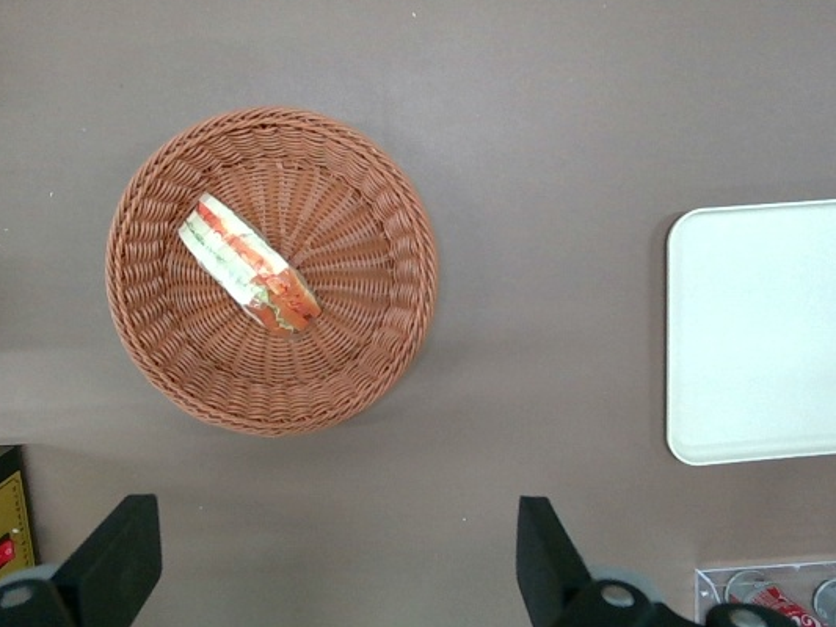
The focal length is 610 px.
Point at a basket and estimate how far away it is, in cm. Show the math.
Location: (323, 193)
Opposite edges: (107, 271), (436, 271)
Size in pixels = 436 - 107 = 329 px
Actual size ≈ 29.1 cm
Depth = focal length * actual size / size in pixels = 610 * 29.1 / 329 = 54.0 cm
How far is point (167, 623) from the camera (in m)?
0.648
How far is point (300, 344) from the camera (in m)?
0.595
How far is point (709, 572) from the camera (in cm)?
65.6
